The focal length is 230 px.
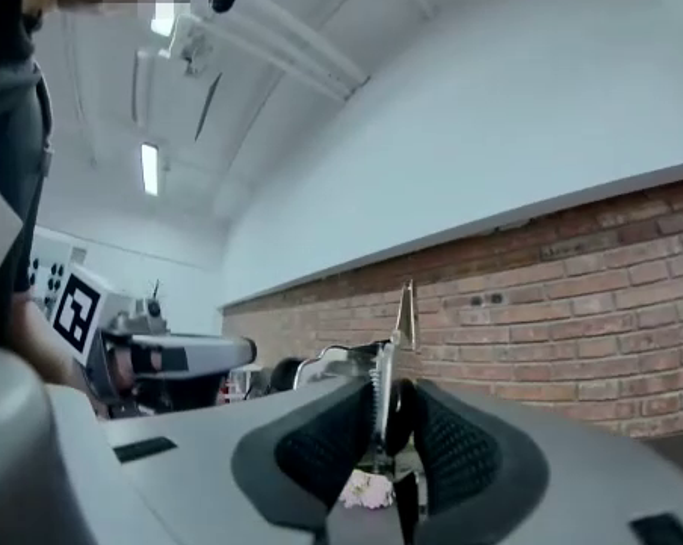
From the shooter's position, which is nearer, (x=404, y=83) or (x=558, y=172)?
(x=558, y=172)

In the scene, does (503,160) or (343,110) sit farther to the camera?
(343,110)

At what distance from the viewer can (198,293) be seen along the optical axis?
4.047 m

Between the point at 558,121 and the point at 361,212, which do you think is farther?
the point at 361,212

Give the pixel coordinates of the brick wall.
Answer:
(632, 287)

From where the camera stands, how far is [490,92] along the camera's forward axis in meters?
0.581

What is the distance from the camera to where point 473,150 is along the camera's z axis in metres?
0.617

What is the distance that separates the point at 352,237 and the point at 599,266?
93.5 cm

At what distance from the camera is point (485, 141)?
0.583 m

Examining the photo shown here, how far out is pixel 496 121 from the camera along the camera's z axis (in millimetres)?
557

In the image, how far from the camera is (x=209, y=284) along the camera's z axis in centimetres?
418.4

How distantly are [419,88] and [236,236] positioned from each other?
3343 mm

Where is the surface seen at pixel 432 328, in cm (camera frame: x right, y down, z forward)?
(32.8, 20.8, 77.3)

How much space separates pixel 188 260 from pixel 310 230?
3.754 m

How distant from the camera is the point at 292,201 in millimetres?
1814

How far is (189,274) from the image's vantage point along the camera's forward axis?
4018 mm

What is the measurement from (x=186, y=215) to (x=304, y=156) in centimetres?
355.7

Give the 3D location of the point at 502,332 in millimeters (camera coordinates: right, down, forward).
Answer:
(478, 190, 568)
